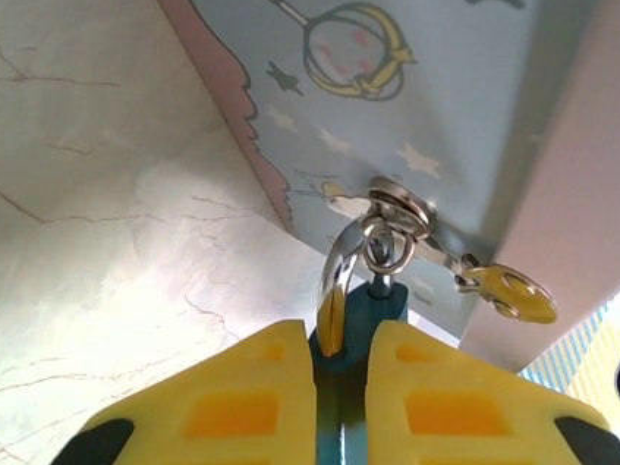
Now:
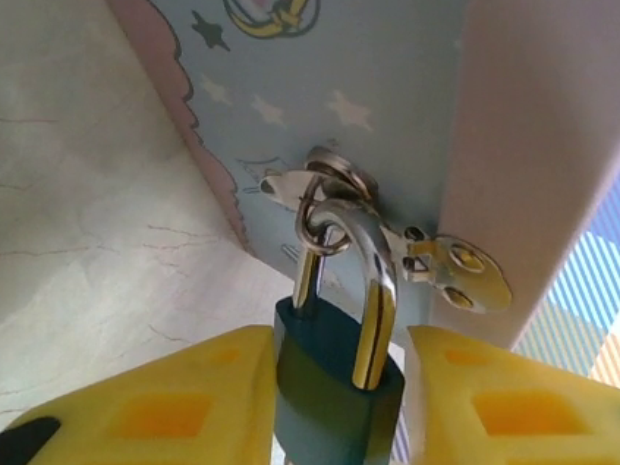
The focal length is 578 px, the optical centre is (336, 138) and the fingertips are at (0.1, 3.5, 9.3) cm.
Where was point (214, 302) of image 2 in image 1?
[244, 277]
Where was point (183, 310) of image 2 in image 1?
[217, 283]
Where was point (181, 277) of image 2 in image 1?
[217, 250]
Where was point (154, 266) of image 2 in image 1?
[194, 237]
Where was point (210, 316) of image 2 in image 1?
[239, 290]
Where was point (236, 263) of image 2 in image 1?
[266, 237]
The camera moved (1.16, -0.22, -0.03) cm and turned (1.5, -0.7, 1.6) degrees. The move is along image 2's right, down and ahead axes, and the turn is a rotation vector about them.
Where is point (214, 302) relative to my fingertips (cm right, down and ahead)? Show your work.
Match in image 1: (244, 277)
Lens distortion: small
Without the rotation = (244, 277) rotated by (-1.5, 0.7, -1.6) degrees = (255, 295)
Disparity in x = 255 − 214 = 41 px
Pixels from centre = 255 − 336 = -81 px
Depth = (focal length × move right − pixels from centre × move ahead) / disparity = (578 × 1.16 − (-81) × (-0.03)) / 41 = (670.48 − 2.43) / 41 = 668.05 / 41 = 16.3 cm
Right of the camera = (x − centre x) × depth / focal length = (214 − 336) × 16.3 / 578 = -3.4 cm
Down from the camera = (y − centre y) × depth / focal length = (302 − 138) × 16.3 / 578 = 4.6 cm
From the fingertips = (right, down, depth) − fingertips = (-3.4, 4.6, 16.3) − (0.1, 3.5, 9.3) = (-3.5, 1.1, 7.0) cm
Would the fingertips close on that exact spot? no
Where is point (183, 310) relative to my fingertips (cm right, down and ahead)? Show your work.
Match in image 1: (217, 283)
Lens distortion: small
Without the rotation = (217, 283) rotated by (-1.5, 0.7, -1.6) degrees = (228, 302)
Disparity in x = 228 − 183 = 45 px
Pixels from centre = 228 − 336 = -108 px
Depth = (focal length × move right − pixels from centre × move ahead) / disparity = (578 × 1.16 − (-108) × (-0.03)) / 45 = (670.48 − 3.24) / 45 = 667.24 / 45 = 14.8 cm
Right of the camera = (x − centre x) × depth / focal length = (183 − 336) × 14.8 / 578 = -3.9 cm
Down from the camera = (y − centre y) × depth / focal length = (310 − 138) × 14.8 / 578 = 4.4 cm
From the fingertips = (right, down, depth) − fingertips = (-3.9, 4.4, 14.8) − (0.1, 3.5, 9.3) = (-4.0, 0.9, 5.5) cm
Would the fingertips close on that exact spot? no
